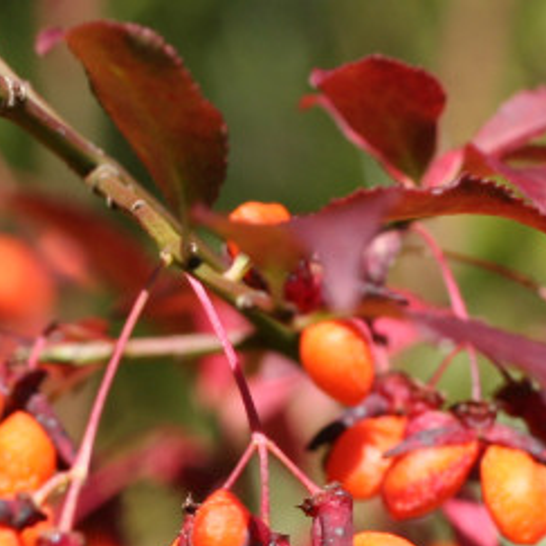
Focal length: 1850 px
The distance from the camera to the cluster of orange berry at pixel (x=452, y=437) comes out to twelve centimetres.
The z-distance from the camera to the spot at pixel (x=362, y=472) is twelve centimetres.
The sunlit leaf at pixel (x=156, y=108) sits eleven centimetres from the camera.
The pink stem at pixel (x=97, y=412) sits twelve centimetres from the camera.
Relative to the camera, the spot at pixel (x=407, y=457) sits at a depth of twelve centimetres.
